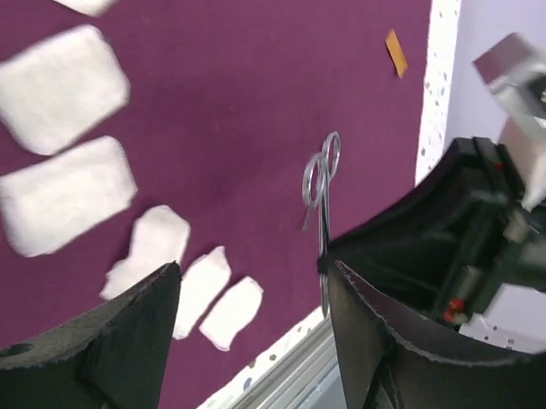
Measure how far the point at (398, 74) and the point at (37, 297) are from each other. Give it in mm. 489 millimetres or so.
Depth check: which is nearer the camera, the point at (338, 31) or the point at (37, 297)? The point at (37, 297).
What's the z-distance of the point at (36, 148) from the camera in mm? About 202 millimetres from the camera.
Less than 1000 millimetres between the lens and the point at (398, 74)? Yep.
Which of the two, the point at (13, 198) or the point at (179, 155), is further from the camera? I'd go with the point at (179, 155).
